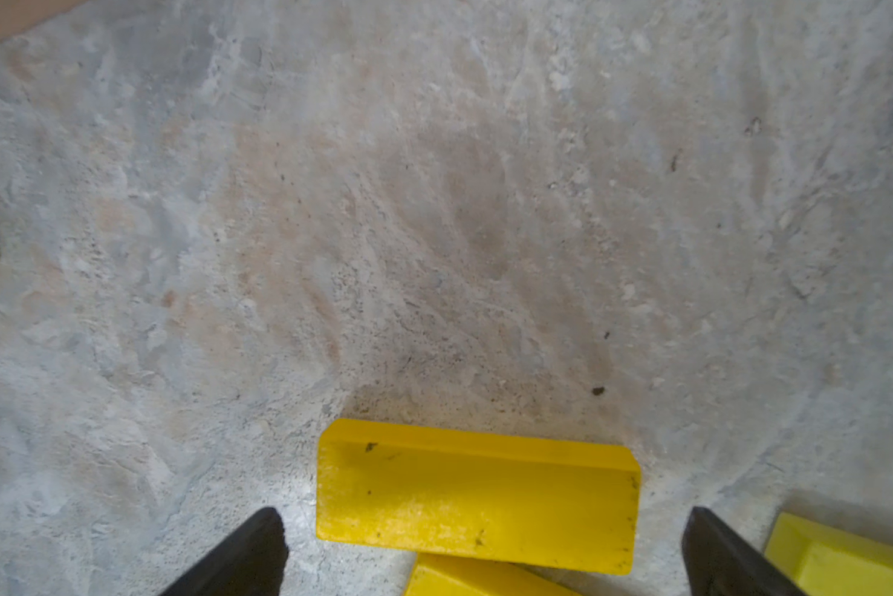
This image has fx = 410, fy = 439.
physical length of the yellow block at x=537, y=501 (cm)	9.0
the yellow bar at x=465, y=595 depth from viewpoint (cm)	11.8
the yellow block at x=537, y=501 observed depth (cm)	11.5
